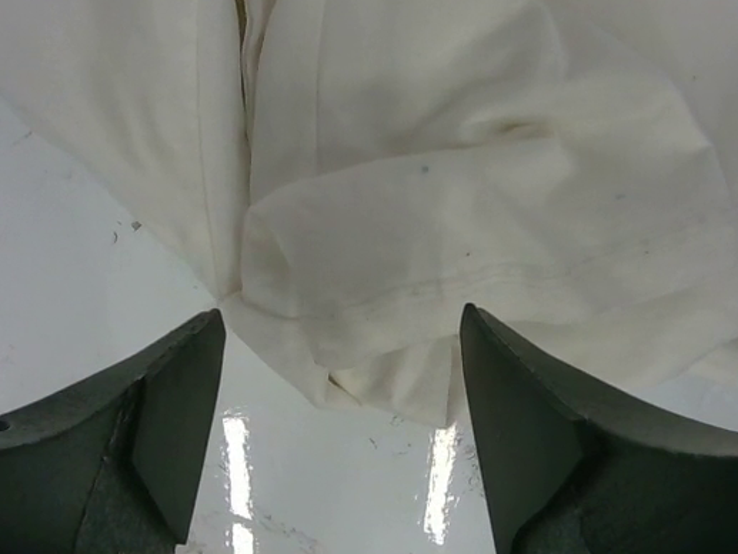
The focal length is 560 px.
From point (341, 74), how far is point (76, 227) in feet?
0.387

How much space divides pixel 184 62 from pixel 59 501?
0.141 meters

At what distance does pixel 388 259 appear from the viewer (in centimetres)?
18.2

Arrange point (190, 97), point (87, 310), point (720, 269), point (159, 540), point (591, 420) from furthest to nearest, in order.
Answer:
point (87, 310)
point (720, 269)
point (190, 97)
point (159, 540)
point (591, 420)

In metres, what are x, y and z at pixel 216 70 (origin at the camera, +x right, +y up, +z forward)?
(-0.049, 0.066, 0.173)

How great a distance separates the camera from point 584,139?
18.4 cm

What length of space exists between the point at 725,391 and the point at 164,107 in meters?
0.264

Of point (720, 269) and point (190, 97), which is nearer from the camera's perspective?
point (190, 97)

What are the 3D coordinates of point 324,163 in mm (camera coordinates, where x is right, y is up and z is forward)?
(-15, 38, 184)

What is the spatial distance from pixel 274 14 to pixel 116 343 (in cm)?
14.6

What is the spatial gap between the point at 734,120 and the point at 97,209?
23.9cm

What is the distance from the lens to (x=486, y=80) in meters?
0.177

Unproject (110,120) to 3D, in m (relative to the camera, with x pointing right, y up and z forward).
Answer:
(-0.085, 0.051, 0.177)

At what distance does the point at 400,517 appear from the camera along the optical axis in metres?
0.280

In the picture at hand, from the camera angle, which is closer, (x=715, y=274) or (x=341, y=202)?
(x=341, y=202)

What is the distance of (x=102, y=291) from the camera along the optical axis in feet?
0.723

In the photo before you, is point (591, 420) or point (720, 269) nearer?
point (591, 420)

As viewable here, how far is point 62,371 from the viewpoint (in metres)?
0.234

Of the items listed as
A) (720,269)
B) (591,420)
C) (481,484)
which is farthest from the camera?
(481,484)

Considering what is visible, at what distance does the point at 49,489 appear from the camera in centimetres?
6.3

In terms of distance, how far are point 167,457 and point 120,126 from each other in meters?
0.119

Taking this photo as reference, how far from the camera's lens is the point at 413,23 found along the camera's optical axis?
17.0 cm

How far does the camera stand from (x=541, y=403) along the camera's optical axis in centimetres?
9.0
